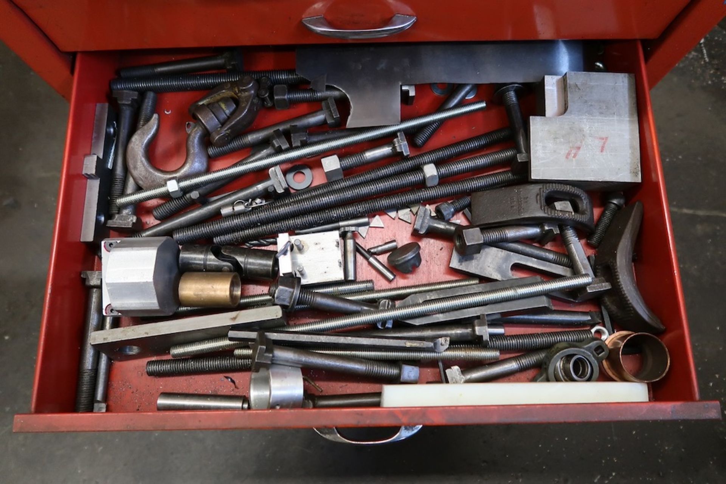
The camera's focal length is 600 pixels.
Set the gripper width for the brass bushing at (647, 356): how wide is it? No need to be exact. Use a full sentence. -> The brass bushing at (647, 356) is approximately 0.06 meters in width.
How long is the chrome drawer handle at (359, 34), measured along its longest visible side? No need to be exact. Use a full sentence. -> The overall length of the chrome drawer handle at (359, 34) works out to 0.10 meters.
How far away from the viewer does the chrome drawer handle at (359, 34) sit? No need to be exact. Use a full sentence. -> Seen from the camera, the chrome drawer handle at (359, 34) lies at a depth of 0.55 meters.
